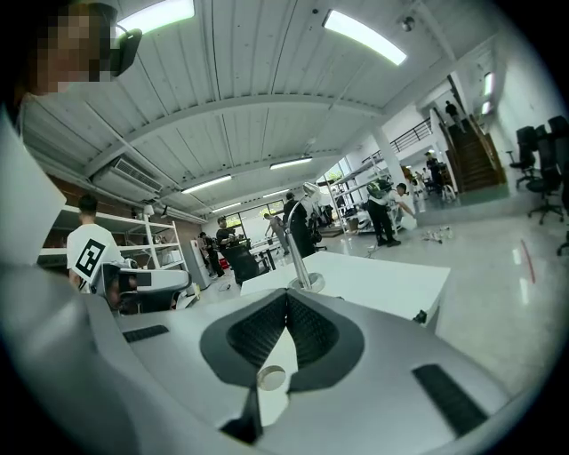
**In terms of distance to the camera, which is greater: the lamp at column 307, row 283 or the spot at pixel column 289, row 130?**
the spot at pixel column 289, row 130

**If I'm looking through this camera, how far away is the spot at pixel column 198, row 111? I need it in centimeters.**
approximately 123.8 cm

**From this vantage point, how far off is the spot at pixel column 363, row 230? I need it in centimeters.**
approximately 347.9 cm

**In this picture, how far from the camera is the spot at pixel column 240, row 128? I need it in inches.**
approximately 79.1 in

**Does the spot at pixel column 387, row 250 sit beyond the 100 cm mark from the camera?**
yes

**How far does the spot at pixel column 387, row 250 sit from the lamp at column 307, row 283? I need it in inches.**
approximately 96.6 in

